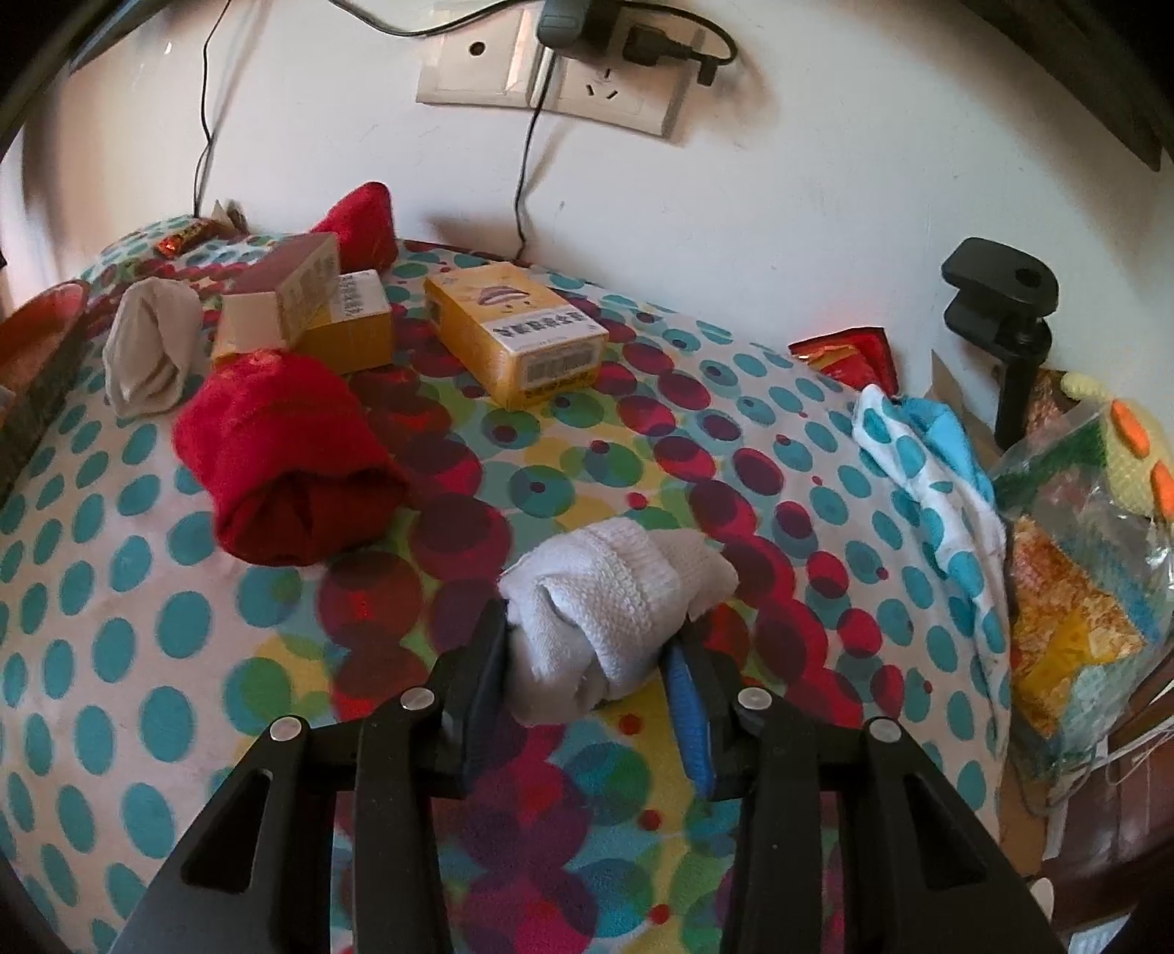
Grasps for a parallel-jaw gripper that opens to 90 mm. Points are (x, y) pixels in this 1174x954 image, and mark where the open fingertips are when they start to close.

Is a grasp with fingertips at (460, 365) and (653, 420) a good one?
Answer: No

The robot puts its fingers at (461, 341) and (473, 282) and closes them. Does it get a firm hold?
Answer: No

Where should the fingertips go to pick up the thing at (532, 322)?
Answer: [[454, 408], [638, 379]]

